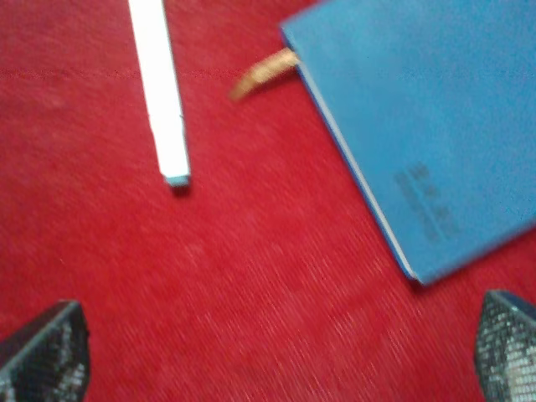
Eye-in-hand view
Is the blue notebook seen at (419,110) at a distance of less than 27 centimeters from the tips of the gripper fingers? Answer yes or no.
yes
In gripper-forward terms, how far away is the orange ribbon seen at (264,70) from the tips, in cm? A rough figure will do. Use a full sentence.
Measured along the approach axis, the fingertips are short of the orange ribbon seen at (264,70) by 19 centimeters.
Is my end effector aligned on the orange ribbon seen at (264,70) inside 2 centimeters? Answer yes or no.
no
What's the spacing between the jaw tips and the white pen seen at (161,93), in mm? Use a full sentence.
Right now, the white pen seen at (161,93) is 192 millimeters from the gripper tips.
